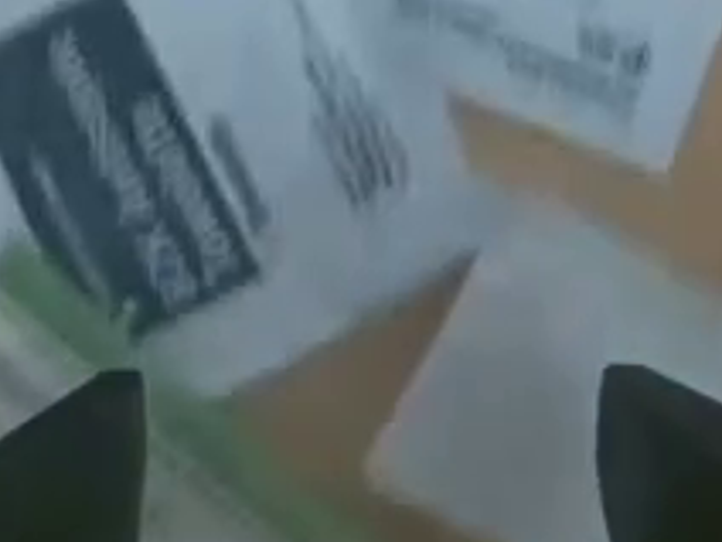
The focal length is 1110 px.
Prompt: How much distance lies between the surface at x=485, y=455 and the surface at x=403, y=407, point to point, in centimetres?
Response: 1.0 cm.

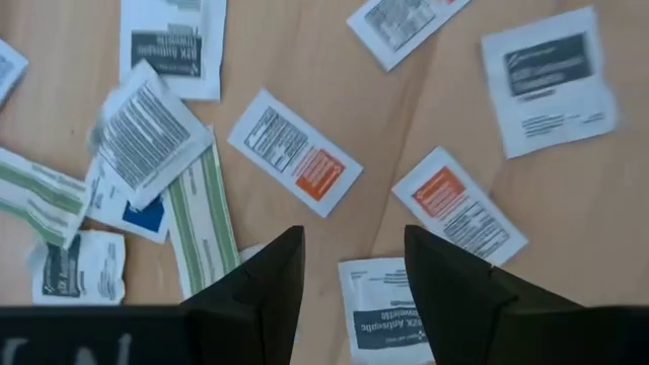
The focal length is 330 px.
Prompt: How much distance lies between the blue-print packet seen at x=385, y=316 and the orange-print packet seen at x=295, y=152, point to point, in centimetres?
Response: 9.3 cm.

